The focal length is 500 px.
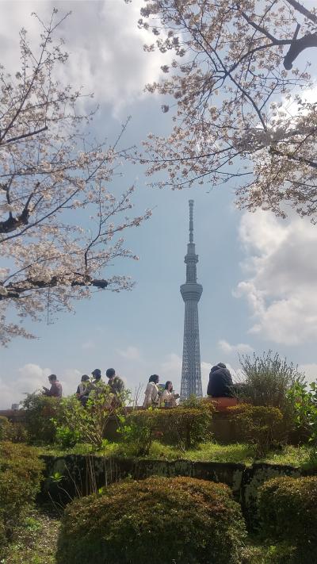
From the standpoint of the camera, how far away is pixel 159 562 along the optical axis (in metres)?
3.65

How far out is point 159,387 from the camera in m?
11.7

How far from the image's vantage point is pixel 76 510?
4508 millimetres

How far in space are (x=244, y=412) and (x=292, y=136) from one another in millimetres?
4017

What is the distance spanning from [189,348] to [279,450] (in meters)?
56.7

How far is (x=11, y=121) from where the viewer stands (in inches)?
325

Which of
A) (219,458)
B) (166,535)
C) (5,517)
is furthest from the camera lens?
(219,458)

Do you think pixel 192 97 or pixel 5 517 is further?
pixel 192 97

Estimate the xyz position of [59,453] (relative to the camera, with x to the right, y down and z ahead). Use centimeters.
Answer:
(-161, 280, 814)

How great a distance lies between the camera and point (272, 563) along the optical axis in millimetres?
4484

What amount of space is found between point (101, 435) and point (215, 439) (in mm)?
1998

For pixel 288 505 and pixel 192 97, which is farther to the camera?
pixel 192 97

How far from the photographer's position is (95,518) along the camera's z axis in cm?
411

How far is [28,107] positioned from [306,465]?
23.2 feet

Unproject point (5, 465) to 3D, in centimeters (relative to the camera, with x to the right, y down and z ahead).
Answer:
(-187, 223, 605)

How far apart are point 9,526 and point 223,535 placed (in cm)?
295

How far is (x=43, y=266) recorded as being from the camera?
10.7 m

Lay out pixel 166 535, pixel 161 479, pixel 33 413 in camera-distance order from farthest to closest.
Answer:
pixel 33 413
pixel 161 479
pixel 166 535

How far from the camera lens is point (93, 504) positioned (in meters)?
4.38

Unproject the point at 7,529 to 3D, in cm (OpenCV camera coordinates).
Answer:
(-172, 281, 566)

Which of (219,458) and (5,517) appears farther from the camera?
(219,458)

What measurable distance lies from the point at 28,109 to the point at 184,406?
228 inches

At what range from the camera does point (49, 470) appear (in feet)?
25.0
